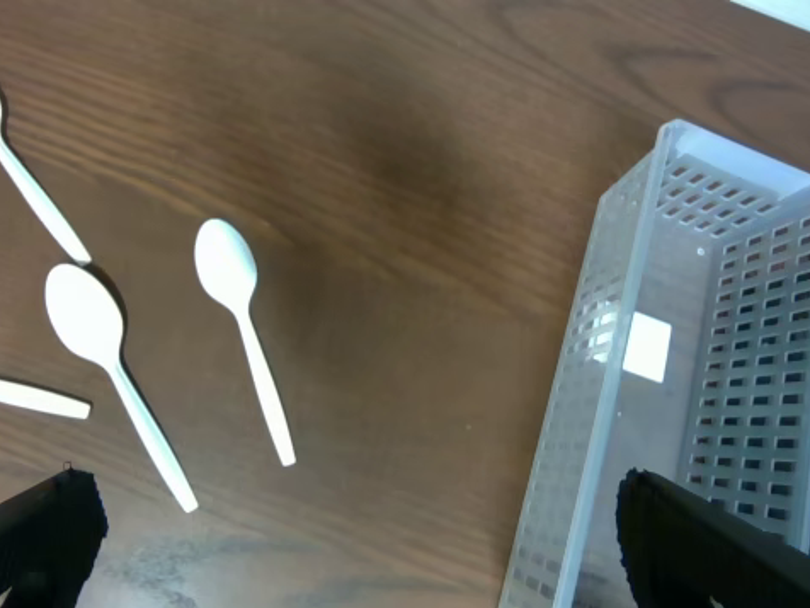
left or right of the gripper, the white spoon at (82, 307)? Left
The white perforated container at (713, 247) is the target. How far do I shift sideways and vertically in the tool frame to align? Right by 279 millimeters, down by 73 millimeters
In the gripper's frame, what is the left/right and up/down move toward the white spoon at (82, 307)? Left by 168 millimeters, down by 79 millimeters
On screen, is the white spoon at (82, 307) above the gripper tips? Yes
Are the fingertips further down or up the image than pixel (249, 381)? Down
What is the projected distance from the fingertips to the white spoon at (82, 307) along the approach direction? Approx. 236 millimeters
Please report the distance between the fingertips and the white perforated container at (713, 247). Approx. 439 millimeters
